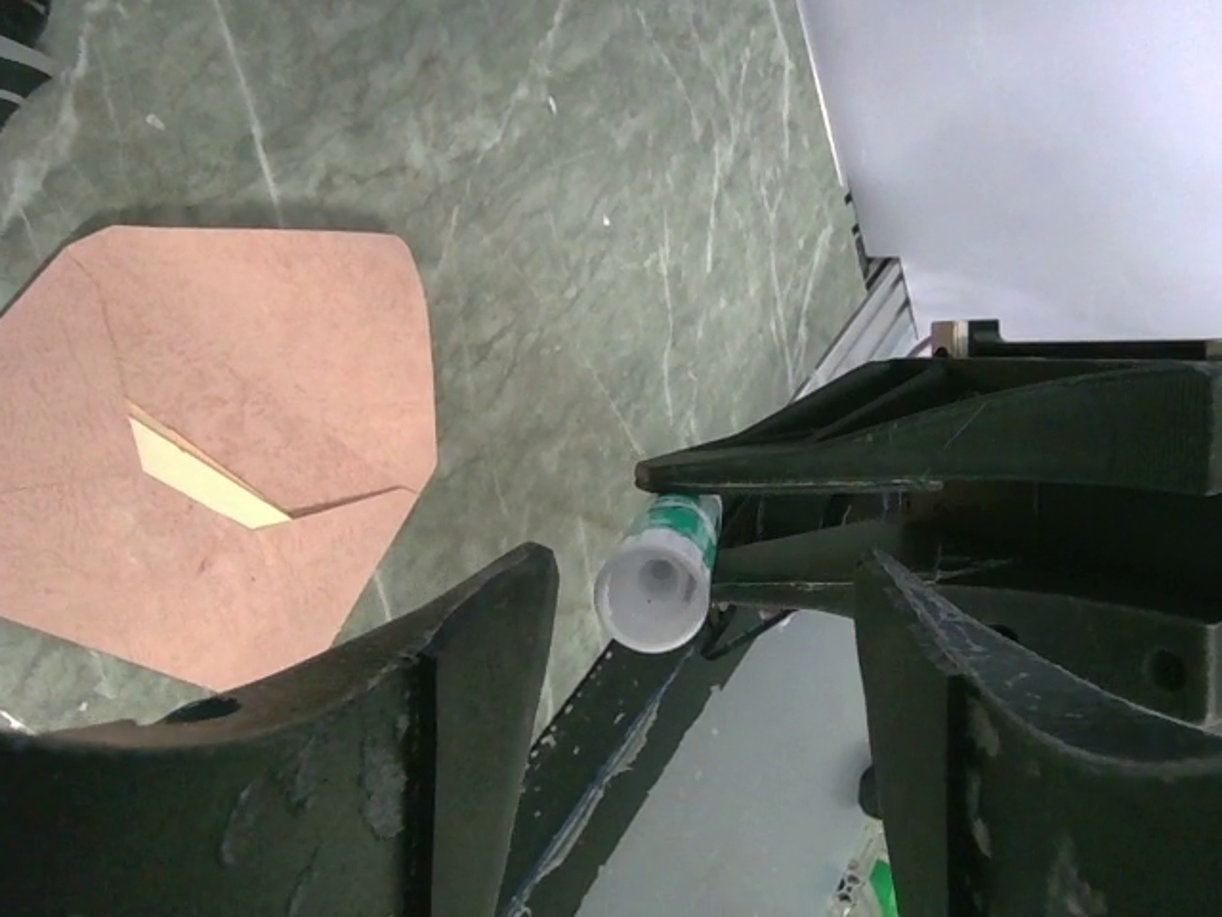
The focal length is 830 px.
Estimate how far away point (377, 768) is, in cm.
7.5
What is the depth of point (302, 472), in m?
0.34
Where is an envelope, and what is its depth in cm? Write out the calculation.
Location: (182, 449)
Endpoints: (177, 676), (186, 229)
Size in the image = sqrt((186 - 177)^2 + (676 - 229)^2) = 447 px
Actual size ≈ 16.7 cm
Distance from the camera = focal length * actual size / size in the image = 830 * 16.7 / 447 = 31.0 cm
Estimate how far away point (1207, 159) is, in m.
0.58
